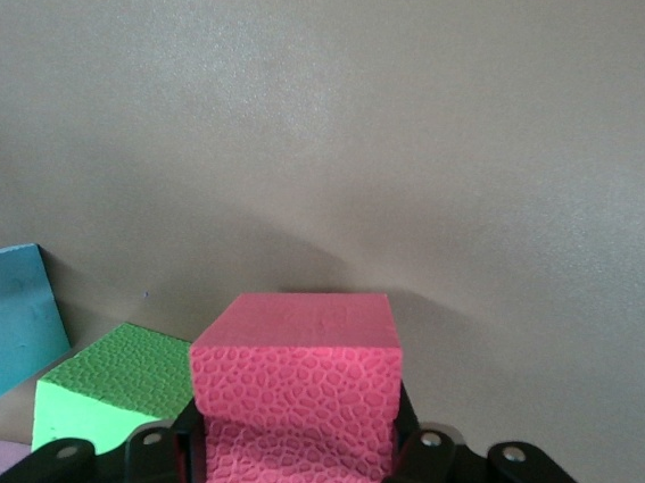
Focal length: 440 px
| straight-line distance the surface at <35, 329> to the surface at <429, 290> | 190 millimeters. |
| the green cube seen at <112, 390> distance from viewpoint | 178 millimeters. |
| which farther the surface at <50, 388> or the surface at <209, 481> | The surface at <50, 388>. |
| the surface at <627, 91> camera depth | 176 millimeters. |
| the surface at <35, 329> z distance from camera | 215 millimeters. |
